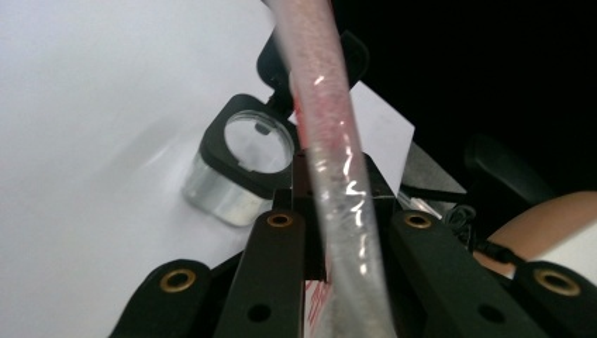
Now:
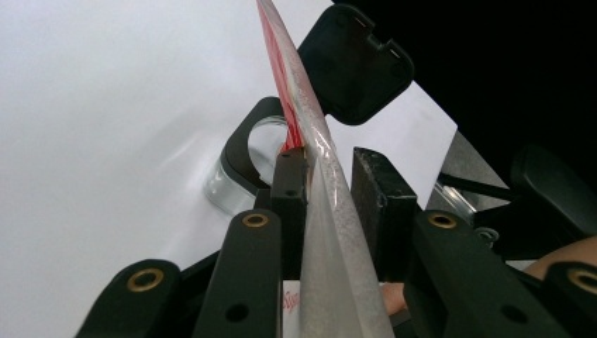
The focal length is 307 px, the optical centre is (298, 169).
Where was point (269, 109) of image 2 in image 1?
[241, 104]
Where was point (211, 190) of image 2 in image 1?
[190, 192]
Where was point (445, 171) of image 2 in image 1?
[409, 183]
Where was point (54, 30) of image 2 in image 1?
[18, 47]
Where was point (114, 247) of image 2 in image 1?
[92, 253]
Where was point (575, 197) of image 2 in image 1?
[521, 176]
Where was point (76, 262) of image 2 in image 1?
[51, 271]
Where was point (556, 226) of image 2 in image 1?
[511, 202]
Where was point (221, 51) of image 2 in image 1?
[189, 66]
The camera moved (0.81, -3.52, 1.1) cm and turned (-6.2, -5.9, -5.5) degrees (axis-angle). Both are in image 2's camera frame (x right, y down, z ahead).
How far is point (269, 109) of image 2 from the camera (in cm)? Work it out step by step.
In image 1: (241, 104)
Lens distortion: small
Without the rotation = (241, 104) rotated by (6.2, 5.9, 5.5) degrees = (280, 66)
Parallax in y = 66 - 109 = -43 px
Pixels from centre = 66 - 169 = -103 px
Depth = (focal length · move down - pixels from centre · move ahead) / parallax = (307 · (-3.52) - (-103) · 1.1) / (-43) = (-1080.64 - (-113.3)) / (-43) = -967.34 / (-43) = 22.5 cm
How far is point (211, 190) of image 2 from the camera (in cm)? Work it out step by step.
In image 1: (190, 192)
Lens distortion: small
Without the rotation = (190, 192) rotated by (6.2, 5.9, 5.5) degrees = (224, 150)
Parallax in y = 150 - 190 = -40 px
Pixels from centre = 150 - 169 = -19 px
Depth = (focal length · move down - pixels from centre · move ahead) / parallax = (307 · (-3.52) - (-19) · 1.1) / (-40) = (-1080.64 - (-20.9)) / (-40) = -1059.74 / (-40) = 26.5 cm
